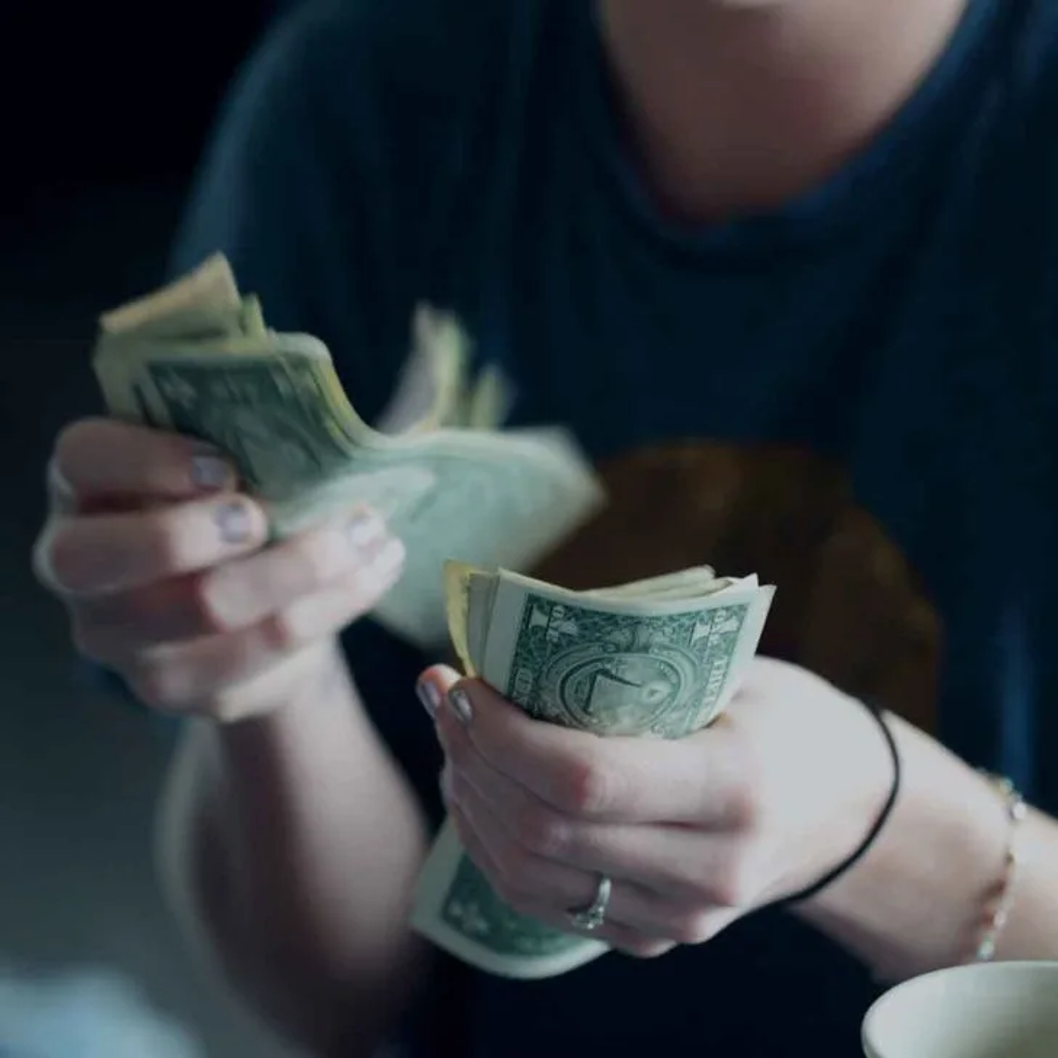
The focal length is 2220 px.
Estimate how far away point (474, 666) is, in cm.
60.6
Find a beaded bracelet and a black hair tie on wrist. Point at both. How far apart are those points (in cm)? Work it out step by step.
Beaded bracelet: pixel (1007, 875), depth: about 67.8 cm
Black hair tie on wrist: pixel (871, 832), depth: about 66.2 cm
Difference in the image plane: about 4.7 cm
Depth difference = 67.8 - 66.2 = 1.6 cm
Distance = sqrt(difference in the image plane^2 + depth difference^2) = sqrt(4.7^2 + 1.6^2) = 5.0 cm
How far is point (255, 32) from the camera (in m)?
0.87
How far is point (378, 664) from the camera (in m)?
0.81
